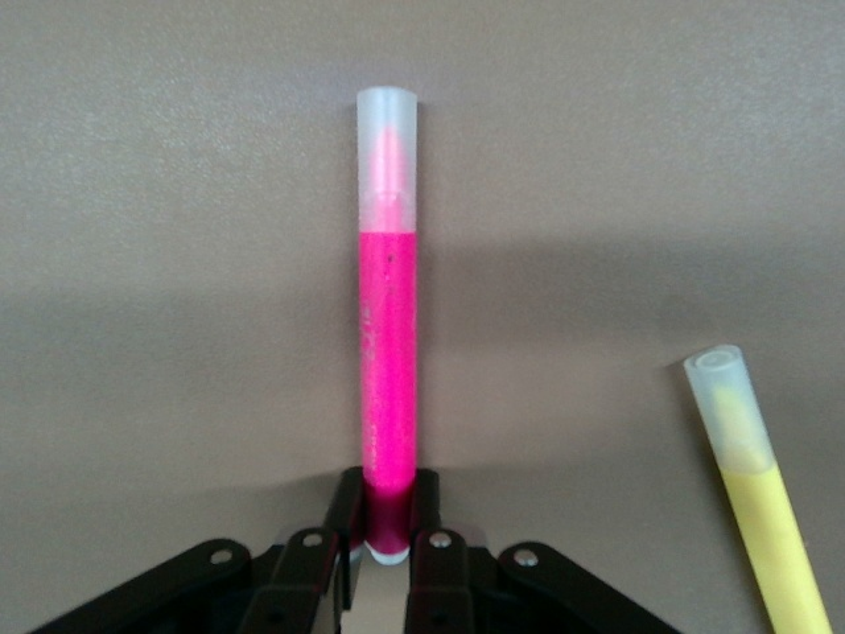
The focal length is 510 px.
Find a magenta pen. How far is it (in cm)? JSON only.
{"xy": [386, 108], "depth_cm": 12.5}
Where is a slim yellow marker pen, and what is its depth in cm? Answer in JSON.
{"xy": [717, 373], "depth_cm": 14.6}
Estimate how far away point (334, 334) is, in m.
0.148
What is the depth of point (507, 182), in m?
0.141
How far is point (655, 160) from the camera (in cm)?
14.0
